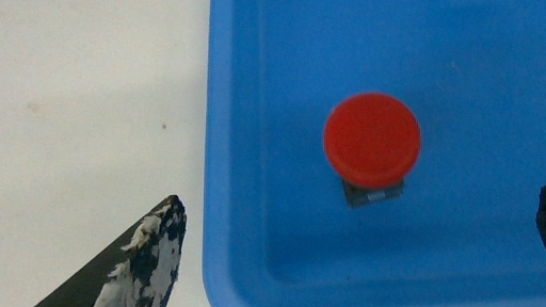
Judging by the image, how wide do you think the red button is?
Options: 2.7 inches | 1.5 inches | 0.4 inches | 0.8 inches
-> 1.5 inches
What distance separates the shallow blue tray from the red button?
Options: 4.2 inches | 2.2 inches
-> 4.2 inches
Given the shallow blue tray and the red button, return the one farther from the camera.
Options: the red button | the shallow blue tray
-> the shallow blue tray
